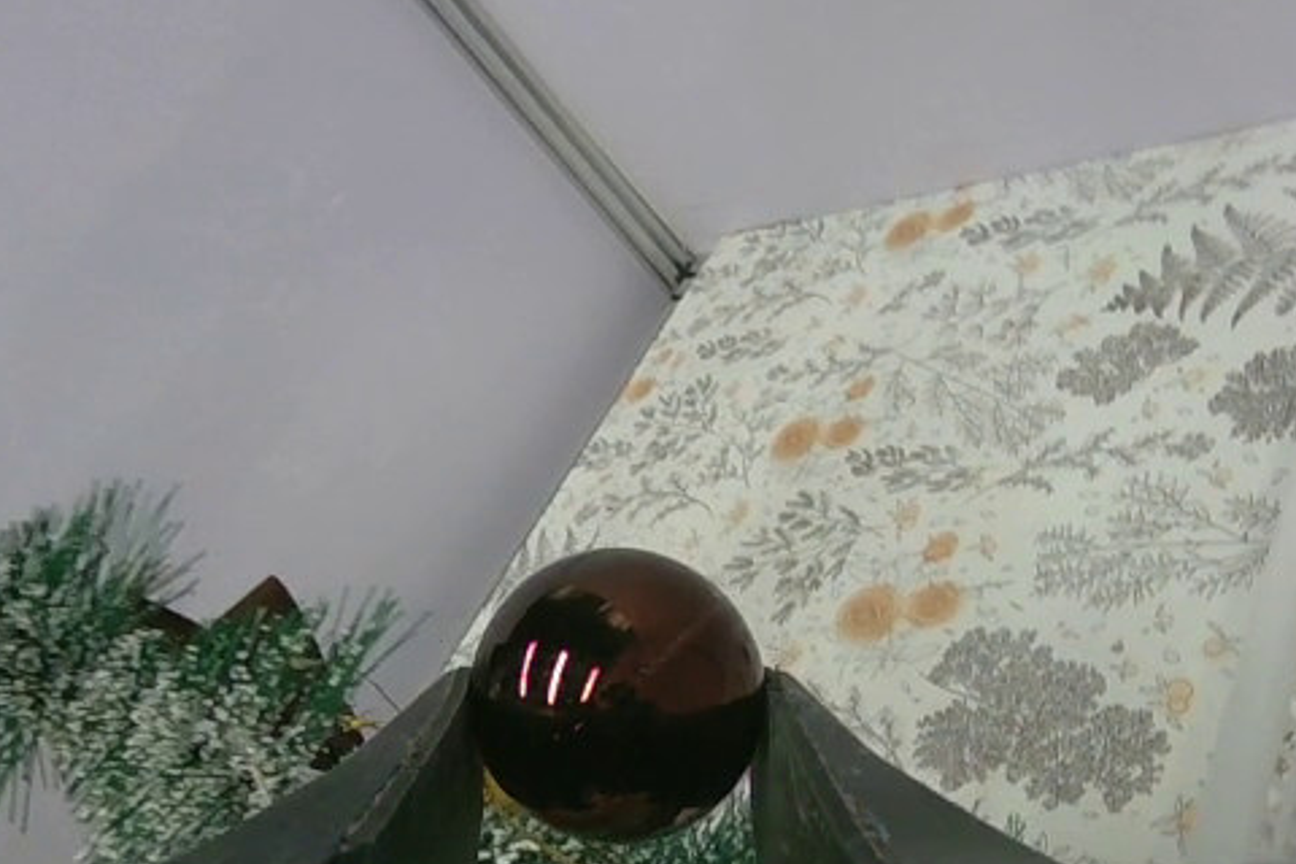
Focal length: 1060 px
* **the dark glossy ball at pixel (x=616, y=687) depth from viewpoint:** 0.119 m.
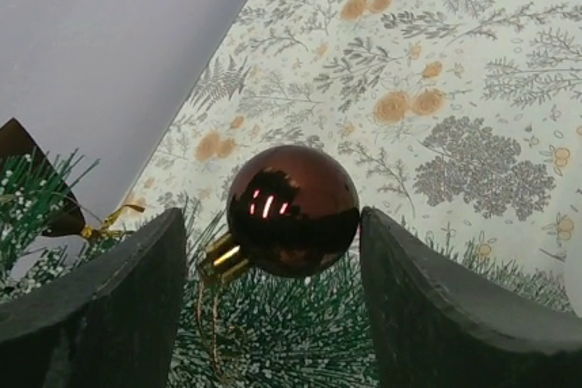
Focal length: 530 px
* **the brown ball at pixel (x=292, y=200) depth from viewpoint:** 0.151 m.
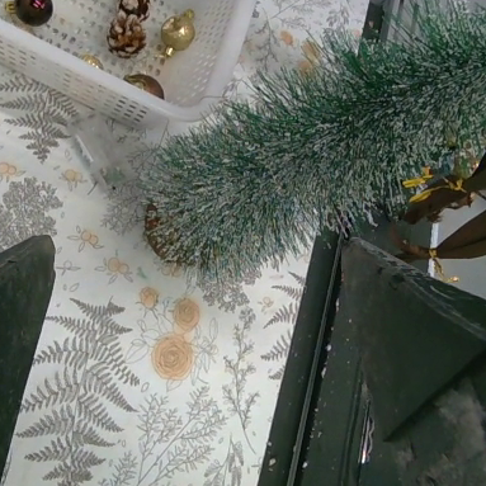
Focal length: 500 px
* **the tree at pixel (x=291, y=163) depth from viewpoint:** 0.309 m.
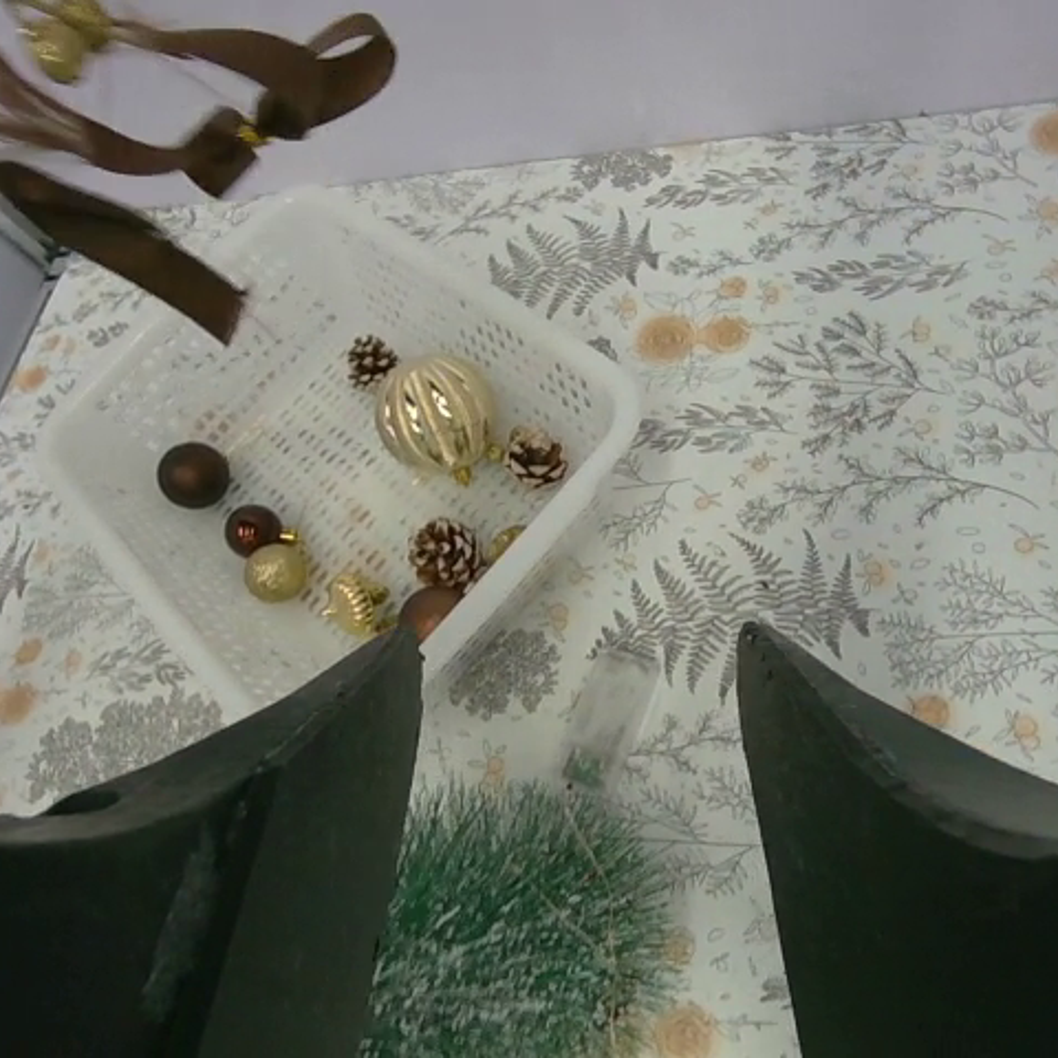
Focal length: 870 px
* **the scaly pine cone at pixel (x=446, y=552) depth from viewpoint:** 0.508 m.
